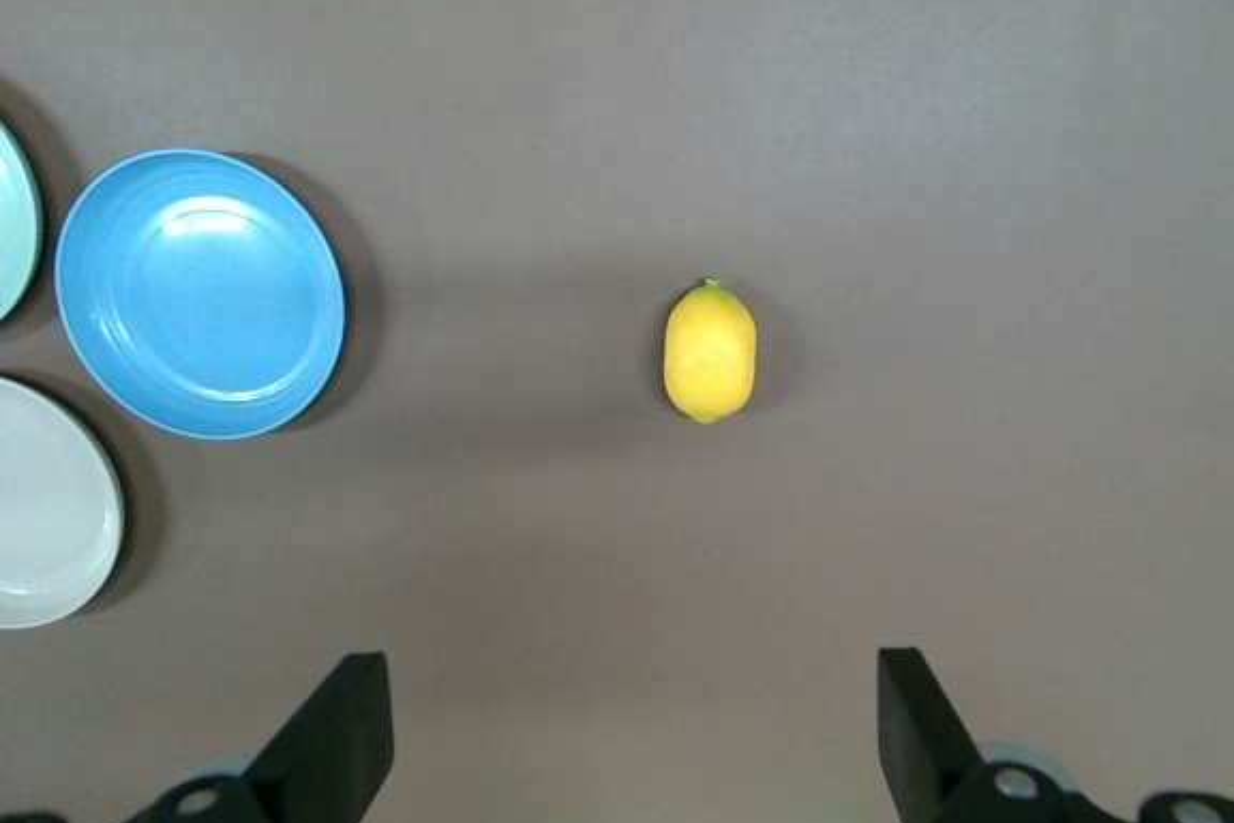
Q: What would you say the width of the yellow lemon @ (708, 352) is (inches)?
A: Something like 2.3in.
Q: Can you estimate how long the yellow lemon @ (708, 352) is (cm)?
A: About 9.3cm, I think.
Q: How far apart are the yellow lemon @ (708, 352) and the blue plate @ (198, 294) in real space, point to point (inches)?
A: Around 14.2in.
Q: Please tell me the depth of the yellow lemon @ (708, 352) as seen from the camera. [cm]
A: The depth is 51.3cm.
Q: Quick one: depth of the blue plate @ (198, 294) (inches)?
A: About 22.6in.
